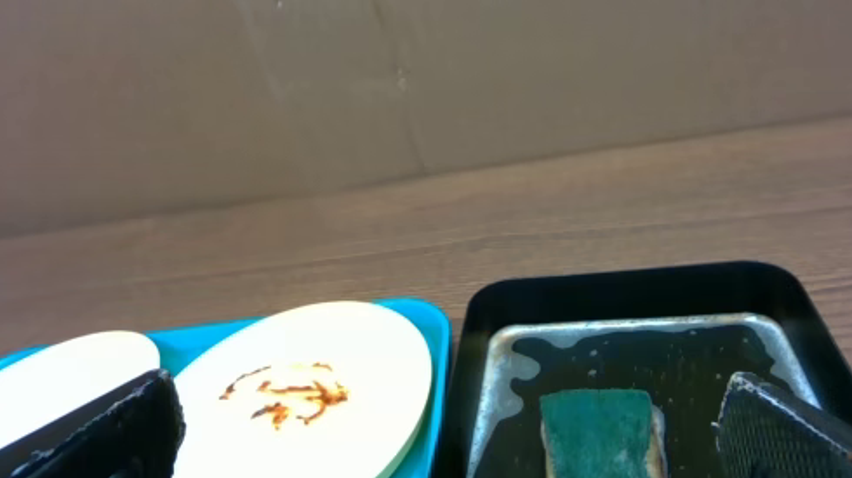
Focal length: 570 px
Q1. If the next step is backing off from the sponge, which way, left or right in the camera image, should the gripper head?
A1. Left

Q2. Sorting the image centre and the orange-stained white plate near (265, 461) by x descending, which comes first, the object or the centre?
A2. The centre

